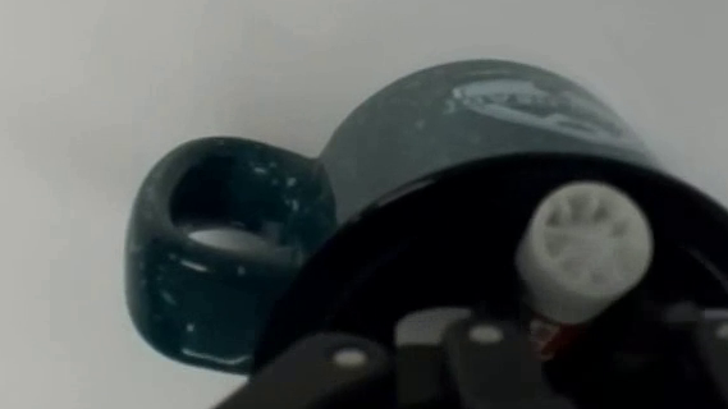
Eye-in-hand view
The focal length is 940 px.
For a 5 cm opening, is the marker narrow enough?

yes

